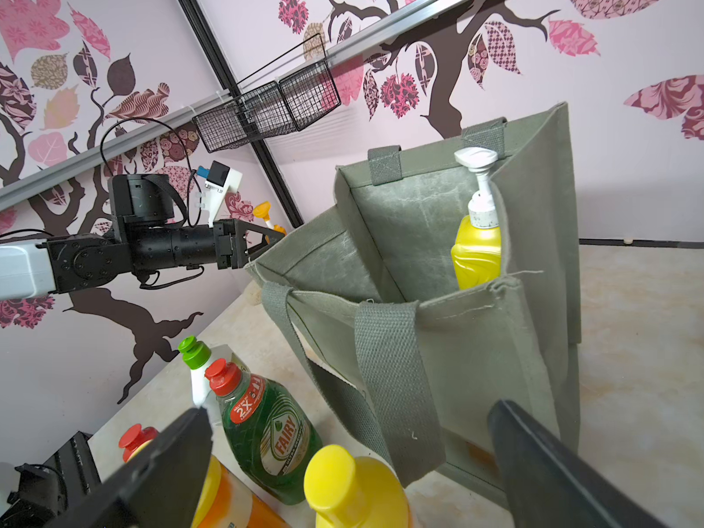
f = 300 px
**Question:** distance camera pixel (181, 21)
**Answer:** 719 millimeters

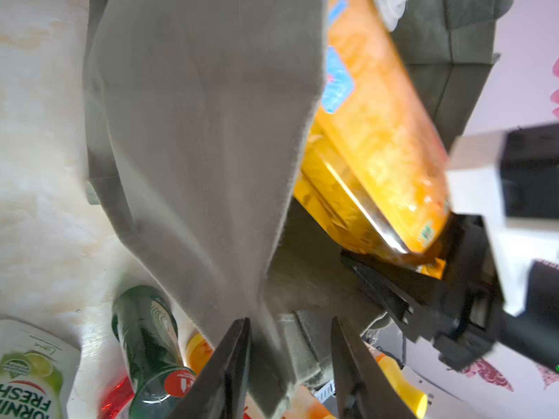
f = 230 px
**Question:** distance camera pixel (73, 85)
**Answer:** 244 millimeters

